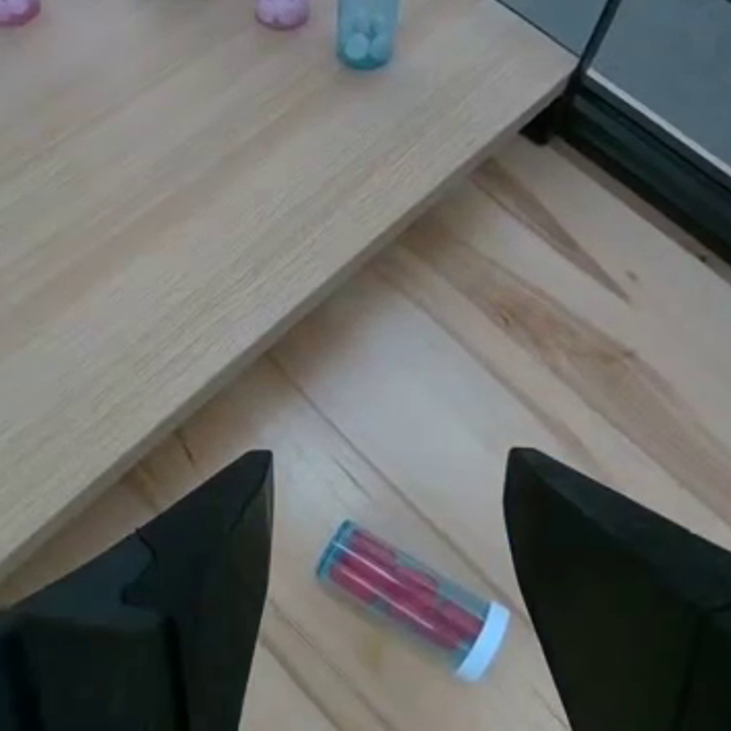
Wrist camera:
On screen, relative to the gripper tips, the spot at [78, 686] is lower.
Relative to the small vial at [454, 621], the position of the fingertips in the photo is higher.
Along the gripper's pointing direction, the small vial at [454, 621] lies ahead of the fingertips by 0.078 m.
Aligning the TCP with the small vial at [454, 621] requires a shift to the right.
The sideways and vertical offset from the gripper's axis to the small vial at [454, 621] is 0.030 m to the right and 0.099 m down.
